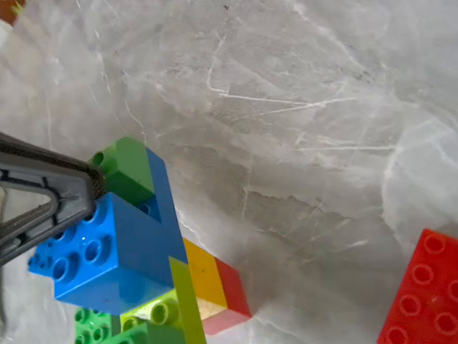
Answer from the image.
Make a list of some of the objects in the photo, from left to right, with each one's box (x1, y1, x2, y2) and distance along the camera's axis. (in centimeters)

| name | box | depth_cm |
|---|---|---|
| yellow toy brick | [184, 239, 228, 321] | 20.0 |
| red toy brick | [202, 258, 252, 336] | 21.9 |

